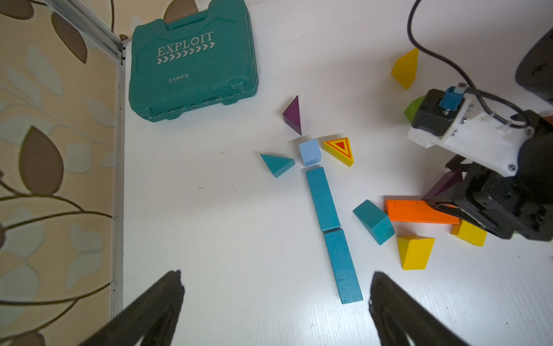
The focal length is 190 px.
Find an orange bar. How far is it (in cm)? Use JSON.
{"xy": [404, 210], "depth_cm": 27.4}
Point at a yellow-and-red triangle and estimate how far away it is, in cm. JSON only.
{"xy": [340, 144], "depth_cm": 29.7}
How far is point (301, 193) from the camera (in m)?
0.32
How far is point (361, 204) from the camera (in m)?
0.30
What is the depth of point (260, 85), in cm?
38.0
